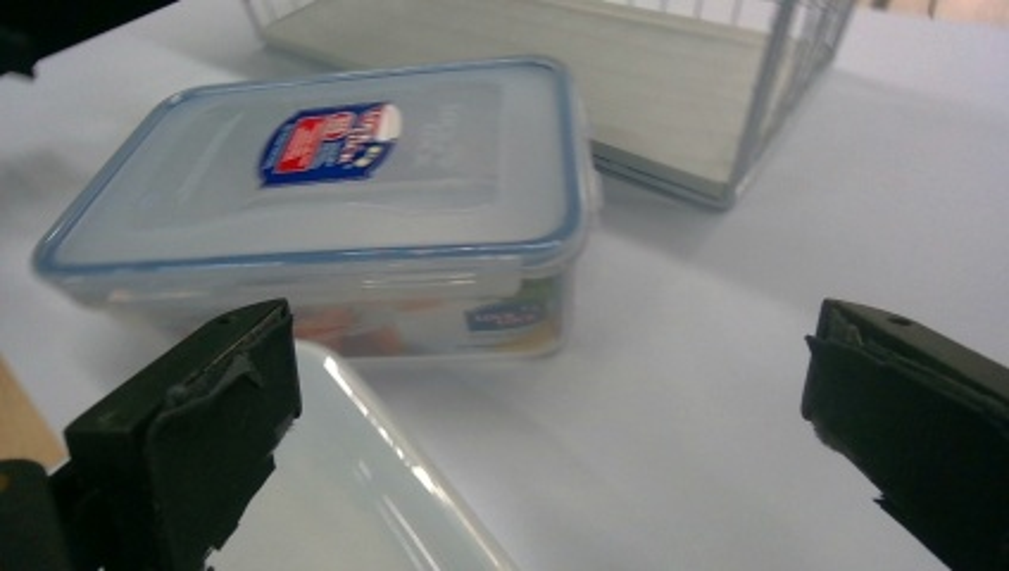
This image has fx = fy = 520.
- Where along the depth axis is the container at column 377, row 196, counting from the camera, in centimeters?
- About 18.1 cm.
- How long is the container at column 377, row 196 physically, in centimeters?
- About 19.6 cm, I think.
